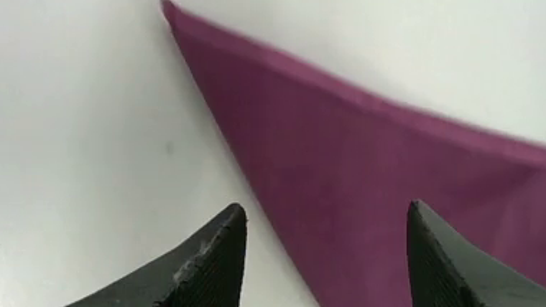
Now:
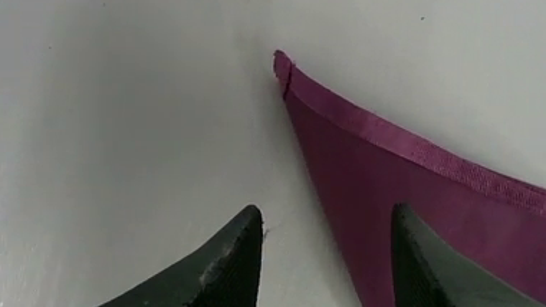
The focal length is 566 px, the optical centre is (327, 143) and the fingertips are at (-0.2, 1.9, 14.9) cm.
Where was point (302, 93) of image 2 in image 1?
[190, 28]
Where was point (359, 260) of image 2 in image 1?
[269, 184]
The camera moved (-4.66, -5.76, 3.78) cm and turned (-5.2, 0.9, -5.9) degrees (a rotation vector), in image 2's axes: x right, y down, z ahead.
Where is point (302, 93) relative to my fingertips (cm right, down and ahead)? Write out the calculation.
Match in image 1: (190, 28)
Lens distortion: small
With the camera's turn undone = (190, 28) rotated by (5.2, -0.9, 5.9) degrees = (193, -42)
Parallax in y = -42 - 93 = -135 px
Pixels from centre = -42 - 143 = -185 px
Depth = (focal length · move down - pixels from centre · move ahead) / parallax = (566 · (-5.76) - (-185) · 3.78) / (-135) = (-3260.16 - (-699.3)) / (-135) = -2560.86 / (-135) = 19.0 cm
Right of the camera = (x - centre x) · depth / focal length = (302 - 327) · 19.0 / 566 = -0.8 cm
Down from the camera = (y - centre y) · depth / focal length = (93 - 143) · 19.0 / 566 = -1.7 cm
From the fingertips = (right, down, depth) - fingertips = (-0.8, -1.7, 19.0) - (-0.2, 1.9, 14.9) = (-0.6, -3.6, 4.1) cm
Between the fingers? no
